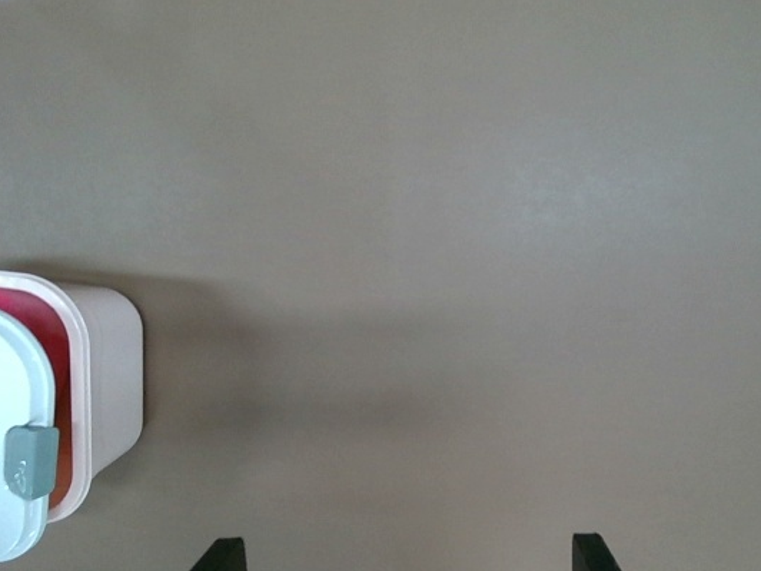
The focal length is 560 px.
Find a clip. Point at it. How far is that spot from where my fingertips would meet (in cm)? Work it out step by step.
Where the fingertips would meet: pixel (410, 545), depth ≈ 16.4 cm
Clip: pixel (29, 461), depth ≈ 45.9 cm
Forward = object depth − fingertip depth = 45.9 − 16.4 = 29.5 cm
Right of the fingertips ≈ -33.9 cm
Down from the fingertips ≈ 3.8 cm
Straight-line distance = √(forward² + right² + down²) = √(29.5² + (-33.9)² + 3.8²) = 45.1 cm
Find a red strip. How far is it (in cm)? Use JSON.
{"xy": [50, 342], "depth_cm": 48.2}
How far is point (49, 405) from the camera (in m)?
0.48
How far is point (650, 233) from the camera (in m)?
0.59
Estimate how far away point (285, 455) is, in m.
0.65
